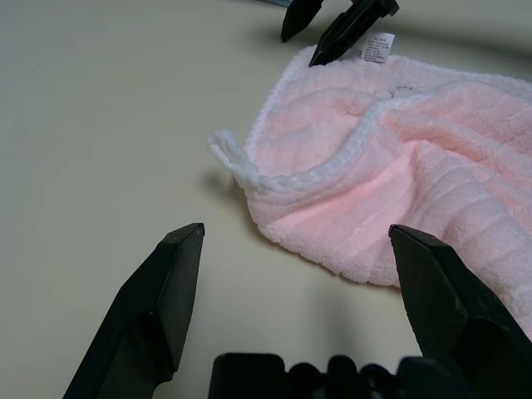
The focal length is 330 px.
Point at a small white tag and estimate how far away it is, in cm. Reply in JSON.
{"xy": [377, 46], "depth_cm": 32.1}
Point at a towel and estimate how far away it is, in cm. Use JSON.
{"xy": [359, 147], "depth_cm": 21.7}
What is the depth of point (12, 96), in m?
0.289
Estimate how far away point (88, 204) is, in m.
0.214
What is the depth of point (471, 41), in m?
0.364
